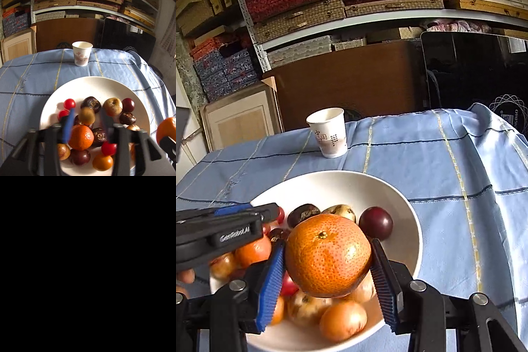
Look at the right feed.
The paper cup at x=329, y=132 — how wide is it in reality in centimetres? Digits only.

6.1

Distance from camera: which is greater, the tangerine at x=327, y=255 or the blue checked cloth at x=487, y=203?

blue checked cloth

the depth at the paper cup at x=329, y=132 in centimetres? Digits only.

39.2

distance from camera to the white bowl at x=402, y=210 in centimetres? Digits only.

24.2

